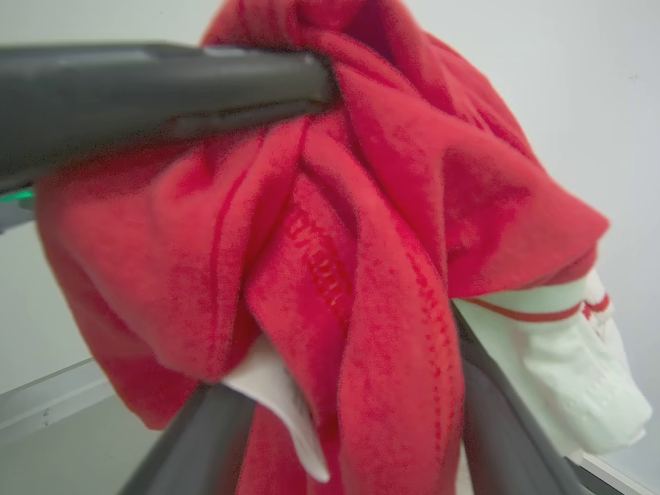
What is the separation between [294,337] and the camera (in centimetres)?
7.1

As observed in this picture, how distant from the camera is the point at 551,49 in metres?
0.405

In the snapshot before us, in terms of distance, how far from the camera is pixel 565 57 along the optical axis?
1.296 feet

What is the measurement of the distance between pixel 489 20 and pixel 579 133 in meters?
0.201

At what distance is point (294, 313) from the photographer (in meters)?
0.071

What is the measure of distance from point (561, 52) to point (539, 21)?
0.164 feet

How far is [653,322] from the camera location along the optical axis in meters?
0.381

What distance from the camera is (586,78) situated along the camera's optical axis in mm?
383

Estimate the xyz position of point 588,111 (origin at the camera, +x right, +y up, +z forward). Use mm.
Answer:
(318, 170, 389)

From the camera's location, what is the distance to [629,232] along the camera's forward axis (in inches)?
15.04

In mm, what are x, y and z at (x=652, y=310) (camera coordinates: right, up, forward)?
(416, -79, 379)

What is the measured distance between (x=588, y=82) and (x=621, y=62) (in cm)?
3.7

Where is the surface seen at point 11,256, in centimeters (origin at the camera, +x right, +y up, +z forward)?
(-44.2, -1.2, 48.5)

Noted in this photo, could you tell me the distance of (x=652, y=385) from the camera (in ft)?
1.303

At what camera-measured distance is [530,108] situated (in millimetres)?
445

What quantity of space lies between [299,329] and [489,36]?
1.813ft
